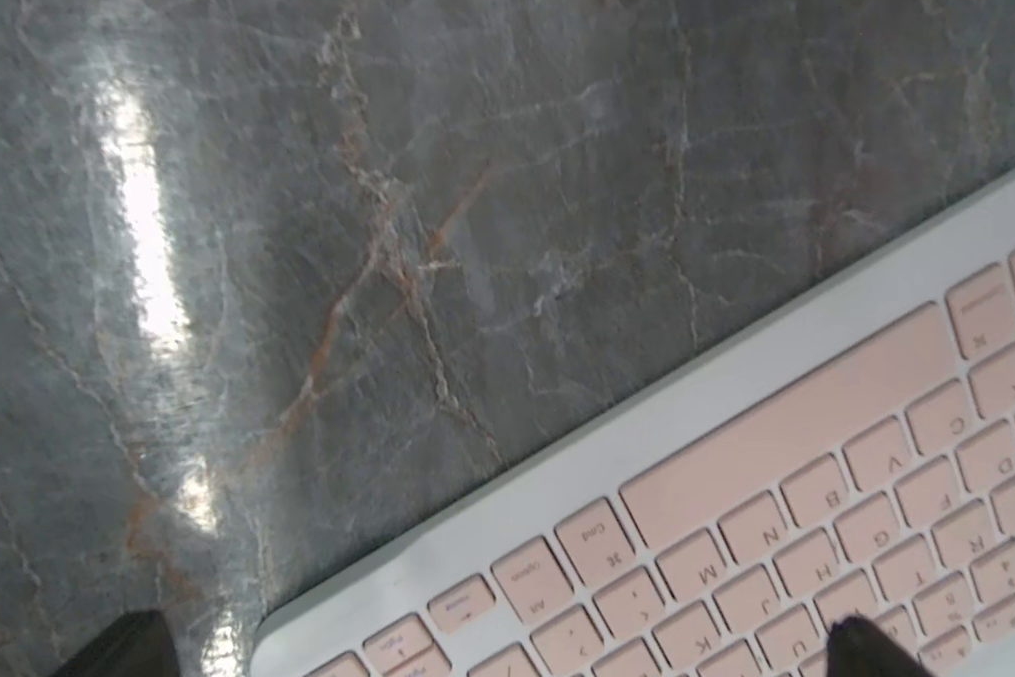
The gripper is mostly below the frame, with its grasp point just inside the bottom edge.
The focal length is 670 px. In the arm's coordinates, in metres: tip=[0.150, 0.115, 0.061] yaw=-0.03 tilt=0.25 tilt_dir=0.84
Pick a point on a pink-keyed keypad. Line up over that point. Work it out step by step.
Pink-keyed keypad: at (1012, 445)
Where the gripper would land: (449, 455)
Offset right in the image ≈ 0.136 m
Offset up in the image ≈ -0.008 m
Image right, in the arm's axes = (cos(yaw), sin(yaw)) = (cos(-0.03), sin(-0.03)) = (1.000, -0.030)
Image up, in the arm's axes = (-sin(yaw), cos(yaw)) = (0.030, 1.000)
Move = offset right × image right + offset up × image up = 0.136 × (1.000, -0.030) + (-0.008) × (0.030, 1.000) = (0.136, -0.012) m
Target = tip + move = (0.150, 0.115) + (0.136, -0.012) = (0.286, 0.103) m
Distance to move = √(0.136² + (-0.012)²) = 0.137 m
Lined up before moving (within 0.02 m)? 0.137 ≥ 0.02, so no
